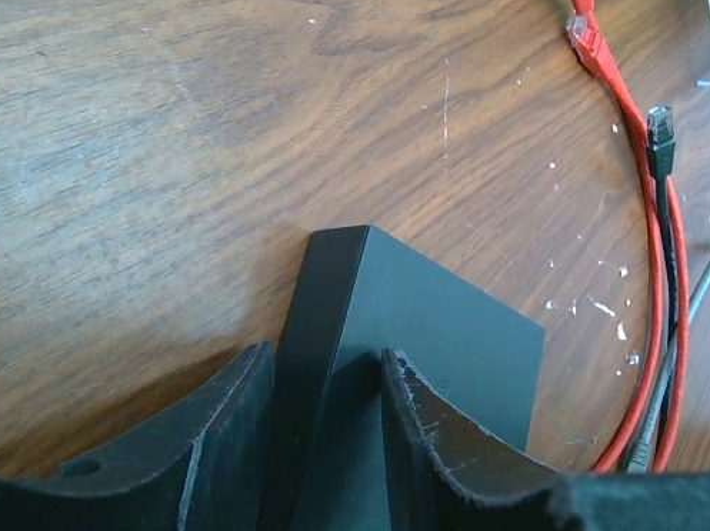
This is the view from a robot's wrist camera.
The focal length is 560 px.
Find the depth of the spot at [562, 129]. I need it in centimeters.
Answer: Relative to the camera, the spot at [562, 129] sits at a depth of 27.7 centimeters.
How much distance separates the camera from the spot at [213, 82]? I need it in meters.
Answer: The spot at [213, 82] lies at roughly 0.147 meters from the camera.
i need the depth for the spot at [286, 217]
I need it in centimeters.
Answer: The spot at [286, 217] is at a depth of 16.2 centimeters.
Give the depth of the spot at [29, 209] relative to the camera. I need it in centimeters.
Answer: Looking through the camera, the spot at [29, 209] is about 11.7 centimeters away.
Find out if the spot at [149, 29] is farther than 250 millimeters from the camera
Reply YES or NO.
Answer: NO.
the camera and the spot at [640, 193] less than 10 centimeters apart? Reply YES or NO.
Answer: NO.
